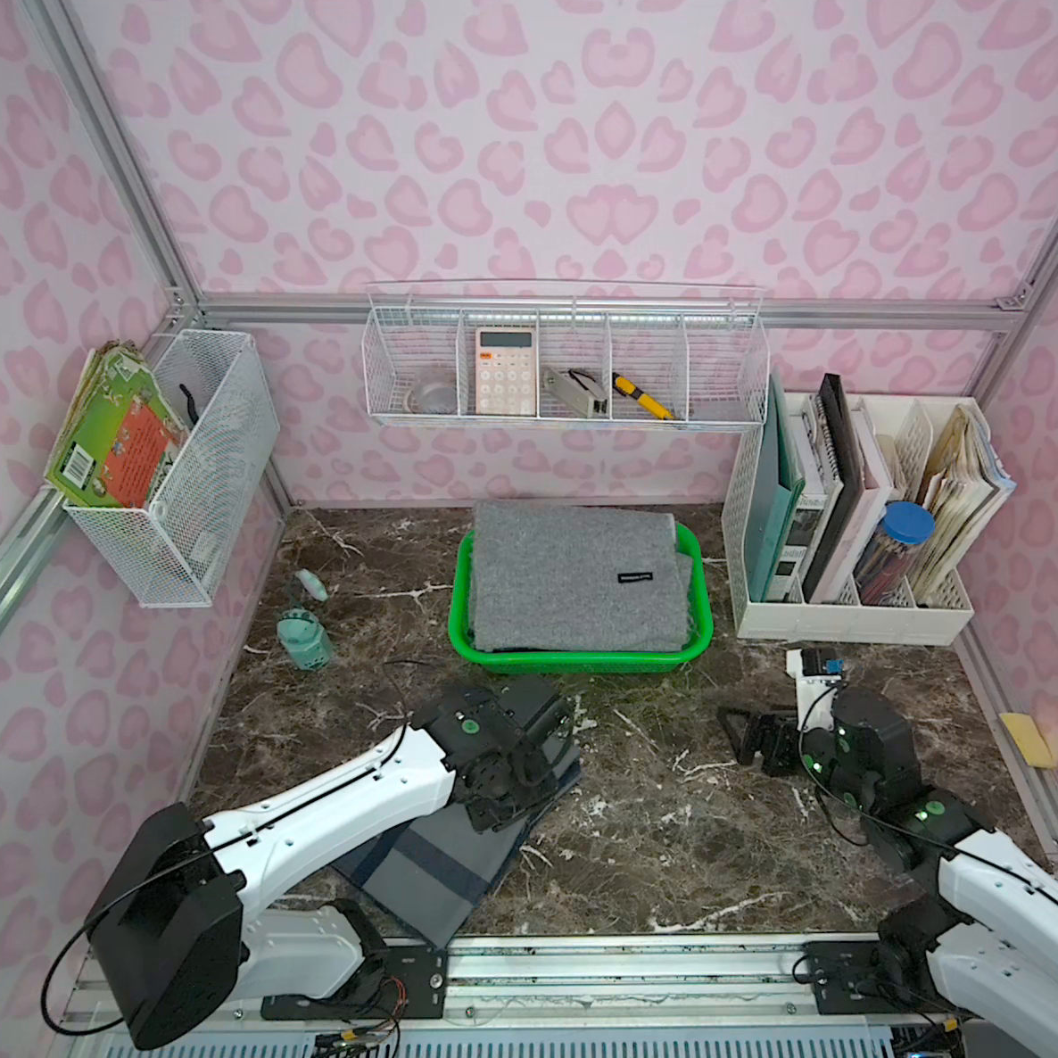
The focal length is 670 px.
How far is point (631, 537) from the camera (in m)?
0.991
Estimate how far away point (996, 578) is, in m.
1.079
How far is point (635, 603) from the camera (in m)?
0.934
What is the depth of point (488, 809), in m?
0.717
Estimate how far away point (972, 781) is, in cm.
89.5
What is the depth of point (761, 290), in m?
0.967
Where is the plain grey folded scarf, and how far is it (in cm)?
(544, 575), 97.5 cm
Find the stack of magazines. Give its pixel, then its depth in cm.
(967, 487), 88.8 cm
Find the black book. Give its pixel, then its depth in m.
(830, 397), 0.940 m
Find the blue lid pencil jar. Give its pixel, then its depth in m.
(880, 574), 0.979 m
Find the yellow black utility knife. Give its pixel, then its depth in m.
(648, 402), 0.993 m
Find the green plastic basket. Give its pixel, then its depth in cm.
(686, 541), 105.4 cm
